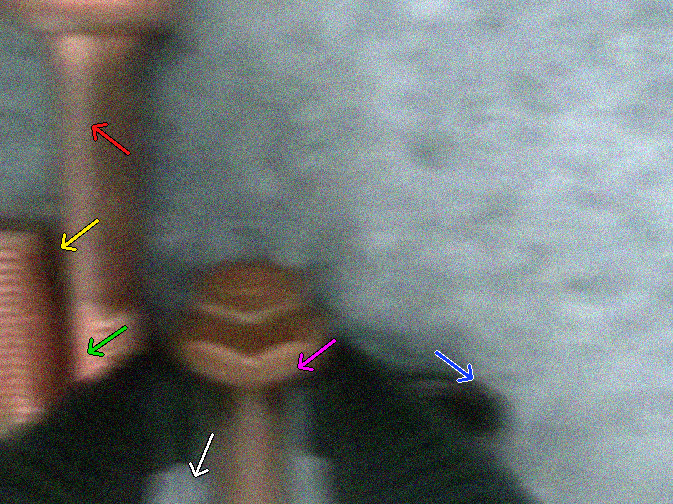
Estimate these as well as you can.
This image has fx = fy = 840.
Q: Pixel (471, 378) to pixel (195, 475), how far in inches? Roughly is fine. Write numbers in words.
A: two inches
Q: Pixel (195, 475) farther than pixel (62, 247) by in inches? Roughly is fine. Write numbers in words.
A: one inch
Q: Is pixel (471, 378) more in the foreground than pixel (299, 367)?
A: no
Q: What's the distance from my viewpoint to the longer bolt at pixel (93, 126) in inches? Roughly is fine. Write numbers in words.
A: four inches
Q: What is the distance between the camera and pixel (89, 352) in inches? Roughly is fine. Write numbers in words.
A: four inches
